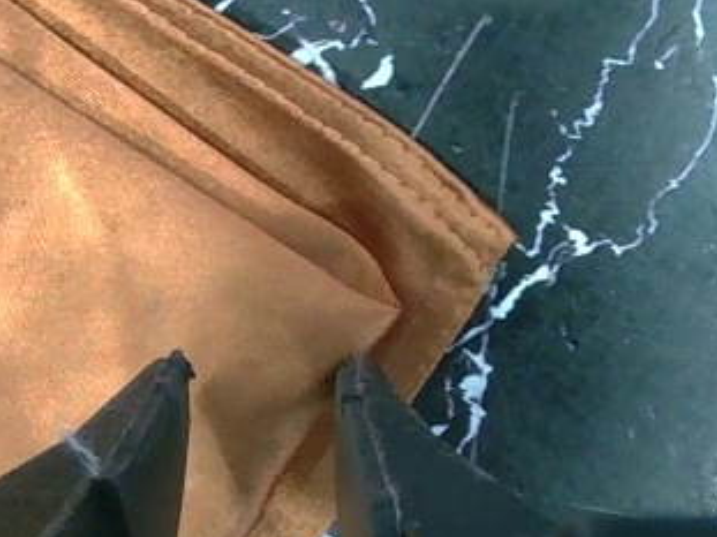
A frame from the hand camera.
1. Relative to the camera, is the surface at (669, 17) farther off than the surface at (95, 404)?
No
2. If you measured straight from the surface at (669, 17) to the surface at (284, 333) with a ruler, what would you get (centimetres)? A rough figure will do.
Approximately 7 centimeters
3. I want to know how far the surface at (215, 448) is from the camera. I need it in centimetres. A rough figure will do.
Approximately 17 centimeters
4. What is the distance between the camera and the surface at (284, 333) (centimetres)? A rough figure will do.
Approximately 16 centimeters
